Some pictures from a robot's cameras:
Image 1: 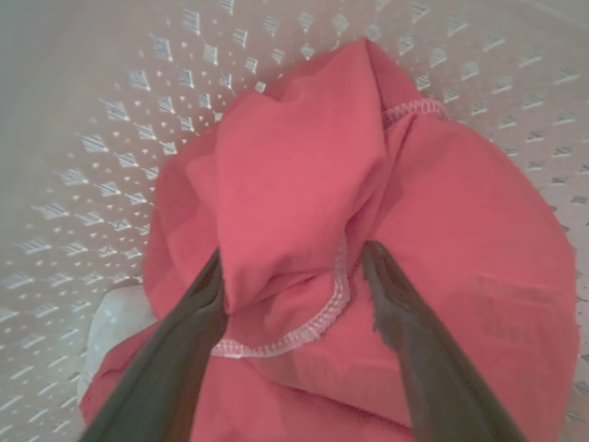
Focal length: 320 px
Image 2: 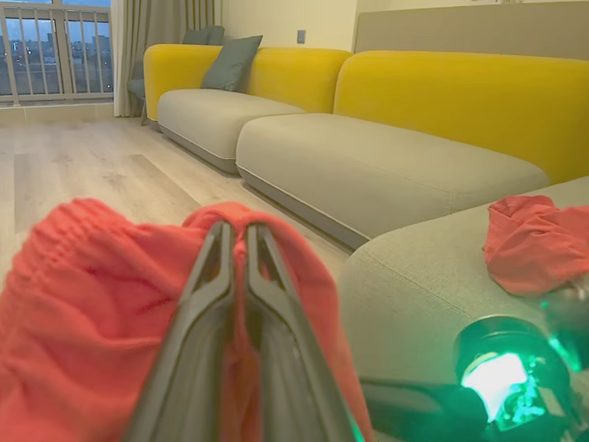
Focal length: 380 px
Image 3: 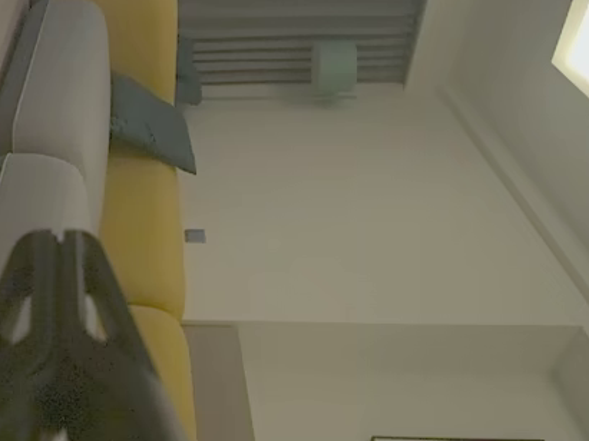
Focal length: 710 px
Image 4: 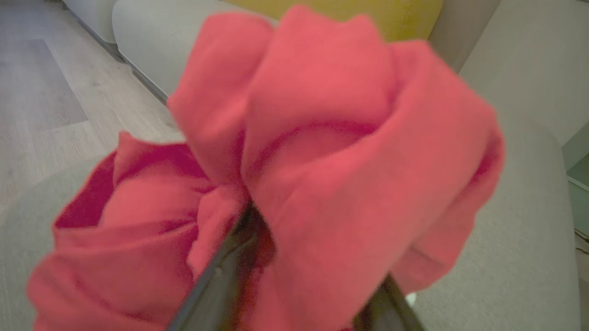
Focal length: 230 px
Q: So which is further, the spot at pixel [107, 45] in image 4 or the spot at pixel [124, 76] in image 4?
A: the spot at pixel [107, 45] in image 4
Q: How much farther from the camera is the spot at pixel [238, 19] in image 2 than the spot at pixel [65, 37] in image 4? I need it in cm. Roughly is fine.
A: 169 cm
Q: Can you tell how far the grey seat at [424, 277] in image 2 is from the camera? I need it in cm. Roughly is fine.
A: about 64 cm
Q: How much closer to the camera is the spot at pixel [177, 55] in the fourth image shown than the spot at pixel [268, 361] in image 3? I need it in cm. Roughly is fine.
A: 227 cm
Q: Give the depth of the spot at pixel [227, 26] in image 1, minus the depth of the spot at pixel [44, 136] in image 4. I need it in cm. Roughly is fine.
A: -60 cm
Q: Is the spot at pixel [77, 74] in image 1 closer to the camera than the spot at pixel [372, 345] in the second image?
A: yes
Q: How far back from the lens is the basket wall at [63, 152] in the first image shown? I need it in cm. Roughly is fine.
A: about 24 cm
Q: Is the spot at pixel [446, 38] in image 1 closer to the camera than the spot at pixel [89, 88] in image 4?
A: yes
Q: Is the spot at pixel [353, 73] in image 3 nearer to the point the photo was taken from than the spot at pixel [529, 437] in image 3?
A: no
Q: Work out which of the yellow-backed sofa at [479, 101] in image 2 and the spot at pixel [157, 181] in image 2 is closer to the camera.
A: the yellow-backed sofa at [479, 101] in image 2
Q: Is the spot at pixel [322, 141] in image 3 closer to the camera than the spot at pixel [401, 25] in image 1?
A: no
